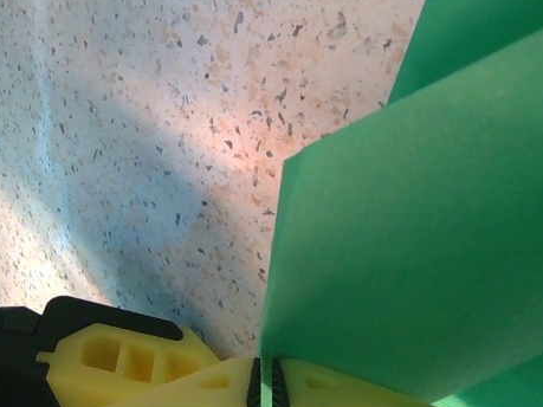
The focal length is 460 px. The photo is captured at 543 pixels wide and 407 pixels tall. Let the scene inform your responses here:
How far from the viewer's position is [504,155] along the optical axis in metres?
0.061

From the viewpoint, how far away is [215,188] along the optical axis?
0.417 feet

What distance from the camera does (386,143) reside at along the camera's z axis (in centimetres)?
6.6

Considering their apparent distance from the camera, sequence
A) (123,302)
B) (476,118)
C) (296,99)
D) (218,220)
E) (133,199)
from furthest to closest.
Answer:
(123,302), (133,199), (218,220), (296,99), (476,118)

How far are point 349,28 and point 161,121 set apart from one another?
6.7cm

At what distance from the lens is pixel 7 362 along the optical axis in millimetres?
114

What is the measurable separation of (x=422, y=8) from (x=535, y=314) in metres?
0.052

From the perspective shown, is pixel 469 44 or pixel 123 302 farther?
pixel 123 302

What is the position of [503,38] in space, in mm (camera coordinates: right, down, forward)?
(35, -25, 70)

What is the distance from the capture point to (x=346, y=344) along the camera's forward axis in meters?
0.079

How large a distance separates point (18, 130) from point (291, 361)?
18.5 centimetres

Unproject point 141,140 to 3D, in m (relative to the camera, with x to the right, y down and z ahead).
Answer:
(-0.041, -0.020, 0.146)

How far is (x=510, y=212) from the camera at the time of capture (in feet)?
0.205

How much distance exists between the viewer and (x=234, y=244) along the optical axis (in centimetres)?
12.8

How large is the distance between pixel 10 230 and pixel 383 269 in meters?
0.246

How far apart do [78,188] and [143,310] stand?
5.6 cm

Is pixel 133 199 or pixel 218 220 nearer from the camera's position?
pixel 218 220

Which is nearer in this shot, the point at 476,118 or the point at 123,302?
the point at 476,118

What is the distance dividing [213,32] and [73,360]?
0.092 meters

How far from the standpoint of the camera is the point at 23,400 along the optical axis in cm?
12.1

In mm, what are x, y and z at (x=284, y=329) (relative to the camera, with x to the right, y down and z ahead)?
(2, 23, 85)

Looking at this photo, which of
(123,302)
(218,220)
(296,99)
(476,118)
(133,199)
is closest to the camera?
(476,118)

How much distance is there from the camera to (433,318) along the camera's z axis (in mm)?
71
